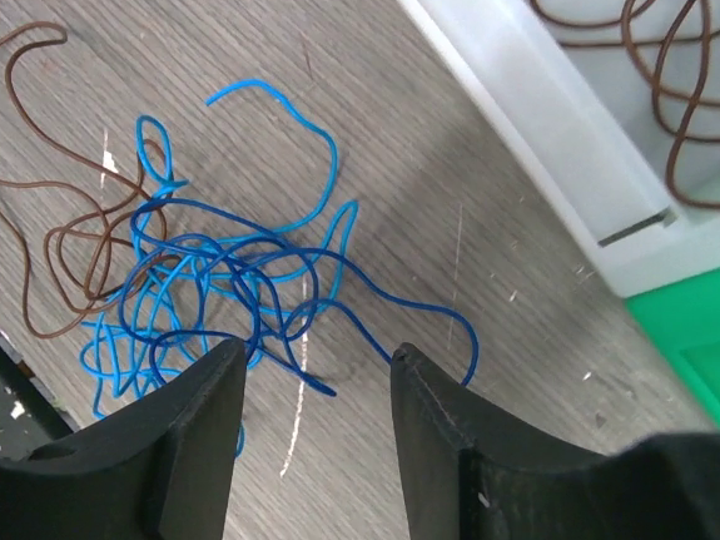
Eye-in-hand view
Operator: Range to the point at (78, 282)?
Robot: The depth is 227 millimetres.
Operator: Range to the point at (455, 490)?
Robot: The depth is 76 millimetres.
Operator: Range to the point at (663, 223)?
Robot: The depth is 128 millimetres.
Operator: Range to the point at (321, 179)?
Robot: The depth is 196 millimetres.
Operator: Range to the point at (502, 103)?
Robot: The depth is 144 millimetres.
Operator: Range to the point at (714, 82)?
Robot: The depth is 159 millimetres.
